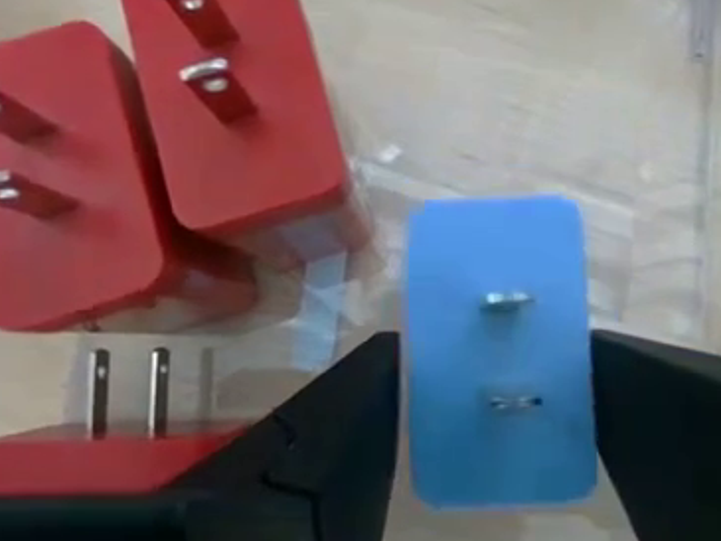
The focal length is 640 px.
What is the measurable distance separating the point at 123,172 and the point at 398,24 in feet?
0.295

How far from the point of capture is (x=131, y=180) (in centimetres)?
10.2

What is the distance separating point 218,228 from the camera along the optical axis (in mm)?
103

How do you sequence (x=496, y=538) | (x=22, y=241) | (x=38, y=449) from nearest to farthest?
1. (x=22, y=241)
2. (x=38, y=449)
3. (x=496, y=538)

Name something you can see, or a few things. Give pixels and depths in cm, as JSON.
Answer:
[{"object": "pale blue cube", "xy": [494, 352], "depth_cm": 8.9}]

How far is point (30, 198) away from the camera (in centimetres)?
9.7

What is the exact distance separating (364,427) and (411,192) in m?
0.090

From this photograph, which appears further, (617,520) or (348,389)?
(617,520)

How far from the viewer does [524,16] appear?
16.0cm

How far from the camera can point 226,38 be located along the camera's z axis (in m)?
0.102

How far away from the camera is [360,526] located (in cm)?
7.7

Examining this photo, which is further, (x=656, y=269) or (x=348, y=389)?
(x=656, y=269)

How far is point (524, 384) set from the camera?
8.9 cm

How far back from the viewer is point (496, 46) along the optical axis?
160 millimetres

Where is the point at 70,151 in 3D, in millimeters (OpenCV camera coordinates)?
(-44, -18, 104)

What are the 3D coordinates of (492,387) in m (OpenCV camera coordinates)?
(0.019, 0.016, 0.088)

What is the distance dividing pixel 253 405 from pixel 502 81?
100 mm

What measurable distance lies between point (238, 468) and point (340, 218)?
0.063 meters
